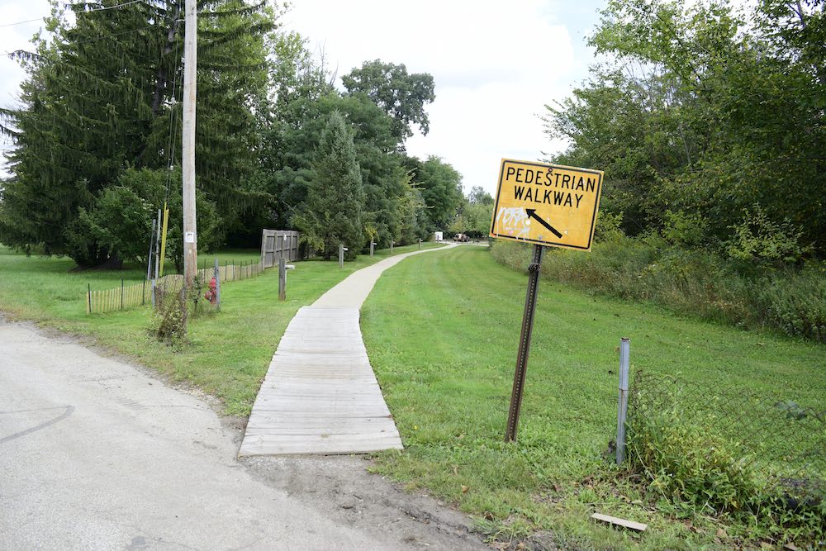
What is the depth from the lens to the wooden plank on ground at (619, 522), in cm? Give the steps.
Edge pixels: (590, 515), (647, 529)
Physical size across the line of sight ~ 37.9 cm
Size in pixels = sqrt((647 - 590)**2 + (529 - 515)**2) = 59 px
Focal length ~ 540 px
Distance from the camera = focal length * physical size / size in pixels = 540 * 37.9 / 59 = 346.9 cm
